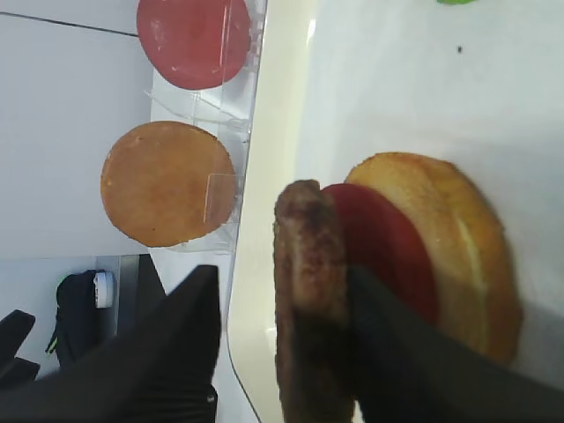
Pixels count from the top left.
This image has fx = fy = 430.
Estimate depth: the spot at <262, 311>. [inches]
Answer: 11.4
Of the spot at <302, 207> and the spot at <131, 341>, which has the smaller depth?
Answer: spot at <131, 341>
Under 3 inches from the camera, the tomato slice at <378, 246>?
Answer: No
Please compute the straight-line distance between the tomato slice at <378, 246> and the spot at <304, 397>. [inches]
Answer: 2.1
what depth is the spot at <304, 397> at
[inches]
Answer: 4.2
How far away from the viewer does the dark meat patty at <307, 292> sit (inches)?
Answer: 4.2
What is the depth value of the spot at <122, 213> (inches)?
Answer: 12.0
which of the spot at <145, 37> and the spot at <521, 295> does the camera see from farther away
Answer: spot at <145, 37>
